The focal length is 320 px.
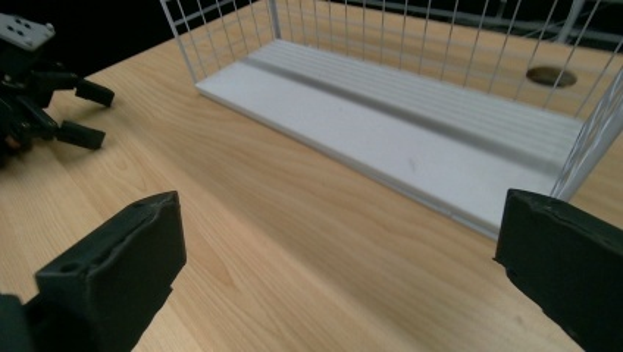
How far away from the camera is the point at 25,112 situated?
1.055 feet

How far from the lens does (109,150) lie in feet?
1.194

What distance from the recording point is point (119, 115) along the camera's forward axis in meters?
0.415

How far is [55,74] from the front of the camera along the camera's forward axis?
362 mm

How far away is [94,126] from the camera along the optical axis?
40.3cm

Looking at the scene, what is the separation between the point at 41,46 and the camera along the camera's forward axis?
1.075 ft

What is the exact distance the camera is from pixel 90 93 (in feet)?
1.332

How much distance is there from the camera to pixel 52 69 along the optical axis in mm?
369

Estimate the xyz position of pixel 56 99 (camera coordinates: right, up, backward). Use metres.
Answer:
(-0.367, 0.111, -0.457)

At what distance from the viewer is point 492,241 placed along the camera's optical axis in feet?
0.771

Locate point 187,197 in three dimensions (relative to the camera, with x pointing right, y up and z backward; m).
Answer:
(-0.116, -0.020, -0.299)

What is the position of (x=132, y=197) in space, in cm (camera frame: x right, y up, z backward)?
(-17.2, -2.1, -30.8)
